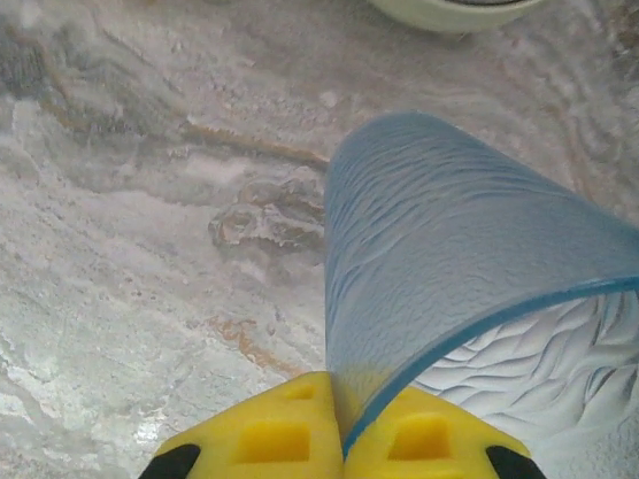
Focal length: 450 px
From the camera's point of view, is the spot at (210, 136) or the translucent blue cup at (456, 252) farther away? The spot at (210, 136) is more distant.
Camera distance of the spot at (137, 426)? Estimated at 0.275m.
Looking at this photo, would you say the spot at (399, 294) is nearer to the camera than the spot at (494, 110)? yes
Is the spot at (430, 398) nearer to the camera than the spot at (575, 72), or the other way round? The spot at (430, 398) is closer.
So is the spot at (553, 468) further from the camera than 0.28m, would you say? no
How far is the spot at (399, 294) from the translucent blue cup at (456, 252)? Looks like 0.012m.
